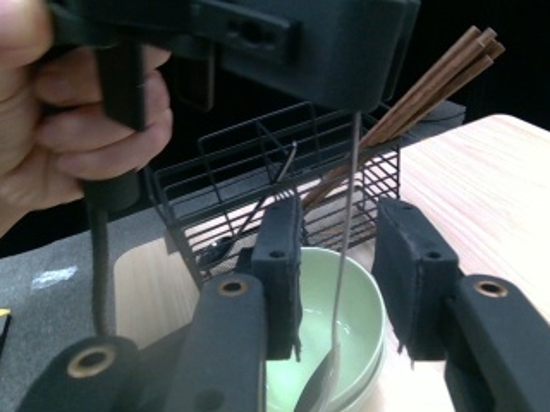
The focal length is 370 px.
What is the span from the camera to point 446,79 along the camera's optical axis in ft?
0.854

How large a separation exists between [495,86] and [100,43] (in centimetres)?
138.6

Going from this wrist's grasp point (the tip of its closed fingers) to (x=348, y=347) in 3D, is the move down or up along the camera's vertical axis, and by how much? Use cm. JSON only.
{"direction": "down", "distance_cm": 9.6}

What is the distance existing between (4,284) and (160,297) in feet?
4.655

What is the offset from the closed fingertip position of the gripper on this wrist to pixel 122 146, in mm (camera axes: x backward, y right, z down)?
(-51, -82, -31)

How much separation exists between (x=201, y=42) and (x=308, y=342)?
0.820 ft

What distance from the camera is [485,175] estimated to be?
446 mm

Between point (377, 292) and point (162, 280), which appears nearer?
point (377, 292)

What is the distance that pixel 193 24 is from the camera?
8.5 centimetres

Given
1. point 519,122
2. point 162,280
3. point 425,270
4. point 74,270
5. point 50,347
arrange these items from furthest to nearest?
point 74,270, point 50,347, point 519,122, point 162,280, point 425,270

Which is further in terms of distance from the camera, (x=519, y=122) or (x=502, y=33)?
(x=502, y=33)

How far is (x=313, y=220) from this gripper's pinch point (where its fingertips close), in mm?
318

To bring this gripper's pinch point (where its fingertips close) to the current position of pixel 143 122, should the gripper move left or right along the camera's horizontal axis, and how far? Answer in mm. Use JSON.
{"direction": "left", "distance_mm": 58}

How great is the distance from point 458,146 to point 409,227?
0.488m

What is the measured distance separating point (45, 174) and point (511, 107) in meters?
1.406

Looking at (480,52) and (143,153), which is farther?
(480,52)

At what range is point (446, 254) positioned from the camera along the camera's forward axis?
0.074 m

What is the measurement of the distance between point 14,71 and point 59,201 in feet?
0.235

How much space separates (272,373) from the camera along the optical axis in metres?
0.277

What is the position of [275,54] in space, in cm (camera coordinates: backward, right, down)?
(-8.0, 0.0, -3.2)

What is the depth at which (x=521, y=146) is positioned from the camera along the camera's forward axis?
0.481m

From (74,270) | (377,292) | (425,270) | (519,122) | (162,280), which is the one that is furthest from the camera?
(74,270)

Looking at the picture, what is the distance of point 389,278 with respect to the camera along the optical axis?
0.293 ft

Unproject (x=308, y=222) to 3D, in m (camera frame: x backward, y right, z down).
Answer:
(-0.432, 0.040, 0.019)

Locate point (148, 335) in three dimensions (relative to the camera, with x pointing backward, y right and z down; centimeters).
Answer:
(-36.0, -11.7, 12.2)

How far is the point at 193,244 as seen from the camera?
434 mm

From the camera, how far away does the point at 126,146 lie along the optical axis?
0.535ft
